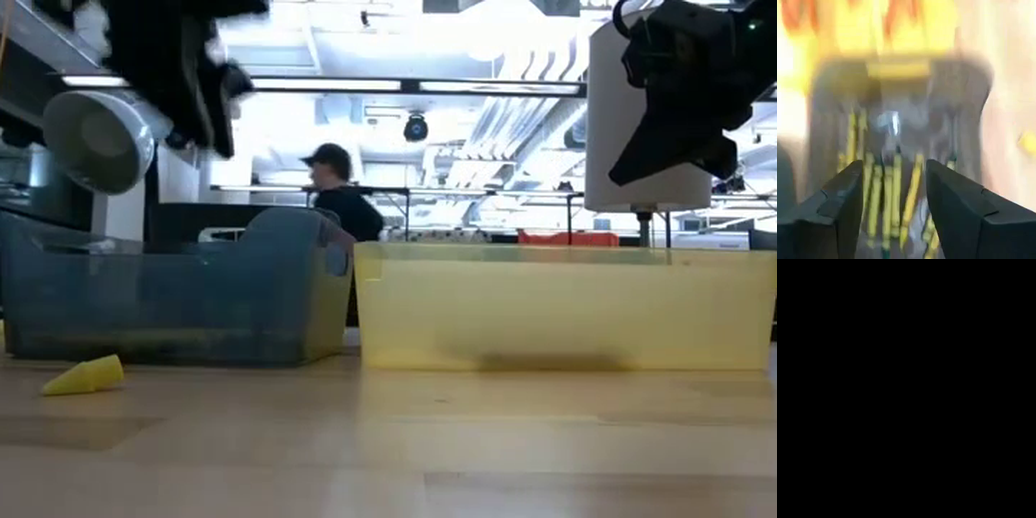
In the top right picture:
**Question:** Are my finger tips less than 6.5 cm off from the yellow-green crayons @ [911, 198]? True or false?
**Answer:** False.

